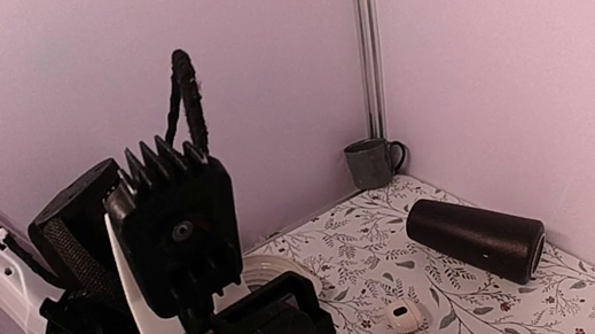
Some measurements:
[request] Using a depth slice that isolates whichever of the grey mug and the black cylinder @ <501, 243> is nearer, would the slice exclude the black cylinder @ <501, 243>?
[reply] No
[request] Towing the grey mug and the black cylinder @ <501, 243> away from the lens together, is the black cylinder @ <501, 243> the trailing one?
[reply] Yes
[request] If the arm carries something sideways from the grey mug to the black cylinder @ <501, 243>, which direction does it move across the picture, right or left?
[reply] Right
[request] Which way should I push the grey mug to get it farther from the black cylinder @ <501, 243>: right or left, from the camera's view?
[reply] Left
